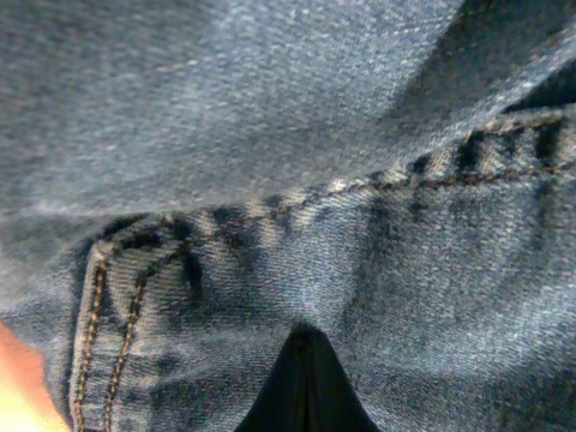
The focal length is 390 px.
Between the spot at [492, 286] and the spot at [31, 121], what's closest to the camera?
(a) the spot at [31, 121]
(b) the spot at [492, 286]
a
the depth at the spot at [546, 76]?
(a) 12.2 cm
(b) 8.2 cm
b
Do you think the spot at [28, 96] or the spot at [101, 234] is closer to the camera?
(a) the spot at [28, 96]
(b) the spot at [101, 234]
a
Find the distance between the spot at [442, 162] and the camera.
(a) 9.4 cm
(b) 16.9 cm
a
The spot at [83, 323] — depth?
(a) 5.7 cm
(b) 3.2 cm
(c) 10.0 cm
c
